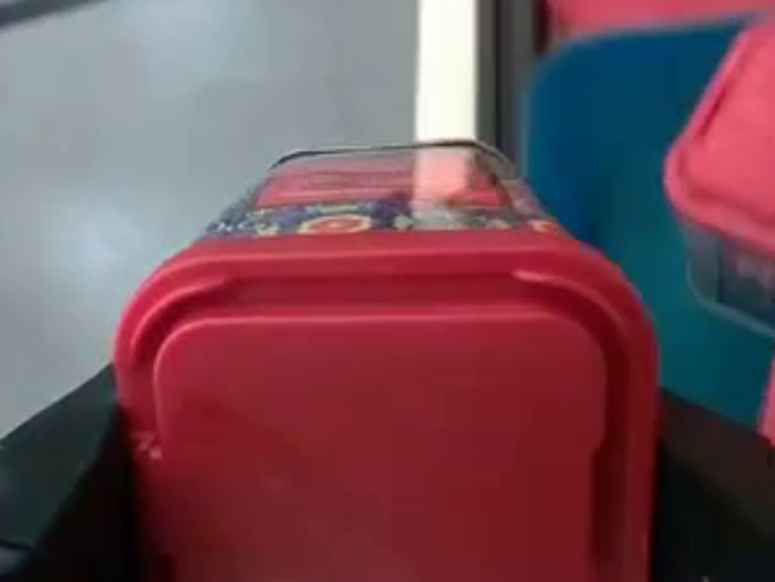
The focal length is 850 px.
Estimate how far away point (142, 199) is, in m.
1.45
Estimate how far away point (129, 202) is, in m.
1.46
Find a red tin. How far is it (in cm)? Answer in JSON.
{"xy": [384, 452], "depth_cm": 7.4}
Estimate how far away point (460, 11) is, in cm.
30.7
